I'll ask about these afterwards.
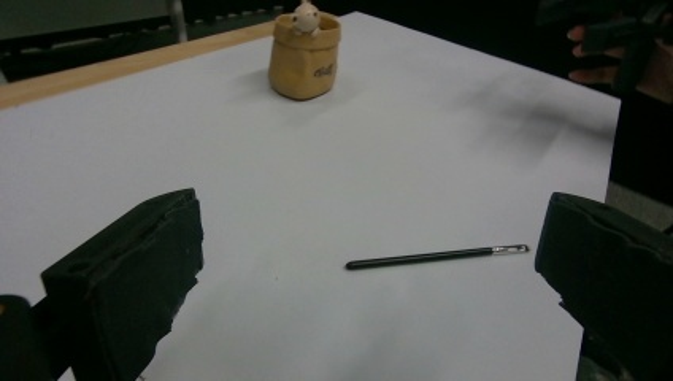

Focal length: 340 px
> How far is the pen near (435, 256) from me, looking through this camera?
24.5 centimetres
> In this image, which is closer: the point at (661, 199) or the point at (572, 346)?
the point at (572, 346)
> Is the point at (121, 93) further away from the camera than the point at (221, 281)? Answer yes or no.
yes
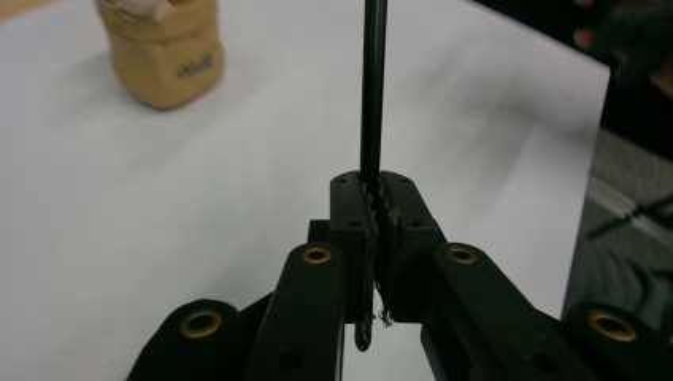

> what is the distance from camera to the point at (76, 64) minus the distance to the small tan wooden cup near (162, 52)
5.2 centimetres
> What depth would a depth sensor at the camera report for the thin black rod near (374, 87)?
9.9 centimetres
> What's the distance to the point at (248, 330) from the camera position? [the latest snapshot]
6.3 centimetres
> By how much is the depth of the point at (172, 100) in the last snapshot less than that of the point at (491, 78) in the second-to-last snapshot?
26.6 centimetres
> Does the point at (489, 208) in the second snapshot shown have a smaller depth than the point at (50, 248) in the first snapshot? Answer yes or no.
no
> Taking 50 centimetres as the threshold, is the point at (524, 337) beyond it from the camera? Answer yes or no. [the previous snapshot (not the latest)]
no
